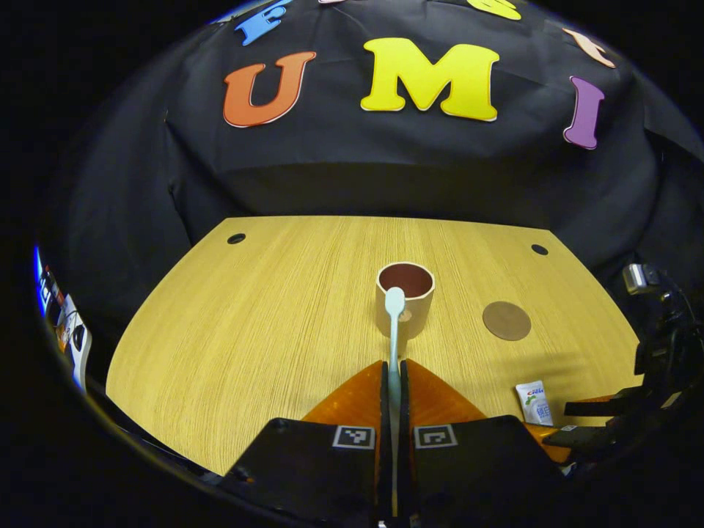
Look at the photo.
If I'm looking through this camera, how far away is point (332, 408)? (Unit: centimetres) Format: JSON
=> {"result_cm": 8.4}
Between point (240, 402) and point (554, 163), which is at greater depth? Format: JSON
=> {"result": "point (554, 163)"}
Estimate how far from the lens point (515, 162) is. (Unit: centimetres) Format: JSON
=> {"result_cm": 43.1}
